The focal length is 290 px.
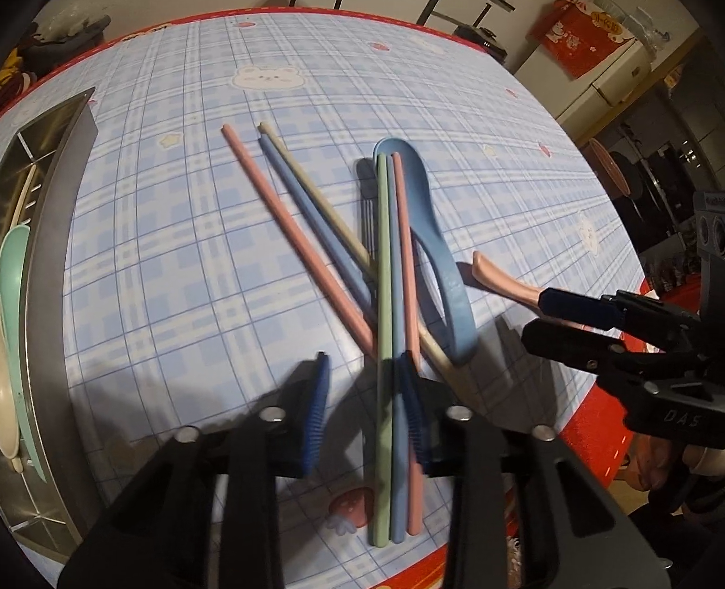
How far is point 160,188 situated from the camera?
0.423ft

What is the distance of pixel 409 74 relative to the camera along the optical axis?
0.257 m

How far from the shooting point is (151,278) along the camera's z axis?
11.5 cm

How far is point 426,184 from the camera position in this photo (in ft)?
0.555

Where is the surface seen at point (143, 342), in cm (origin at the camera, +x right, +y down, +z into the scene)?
(-10.4, 2.3, 10.5)

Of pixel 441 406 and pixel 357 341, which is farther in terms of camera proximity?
pixel 357 341

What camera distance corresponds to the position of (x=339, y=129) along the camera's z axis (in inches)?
7.31

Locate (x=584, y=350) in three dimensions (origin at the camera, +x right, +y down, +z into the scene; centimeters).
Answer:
(9.8, 2.5, 9.7)

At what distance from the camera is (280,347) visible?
0.419 feet

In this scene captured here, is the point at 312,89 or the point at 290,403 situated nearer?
the point at 290,403

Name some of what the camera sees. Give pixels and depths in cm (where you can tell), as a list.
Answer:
- blue spoon (437, 253): 15.2 cm
- crossed chopsticks (391, 318): 13.7 cm
- steel tray (54, 225)

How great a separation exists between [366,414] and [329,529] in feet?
0.214

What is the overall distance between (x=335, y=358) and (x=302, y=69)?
0.254 m

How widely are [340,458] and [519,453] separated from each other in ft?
0.283

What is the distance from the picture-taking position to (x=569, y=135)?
1239 mm

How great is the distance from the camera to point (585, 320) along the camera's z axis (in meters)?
0.137

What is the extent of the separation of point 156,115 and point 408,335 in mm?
236

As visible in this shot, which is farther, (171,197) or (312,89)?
(312,89)
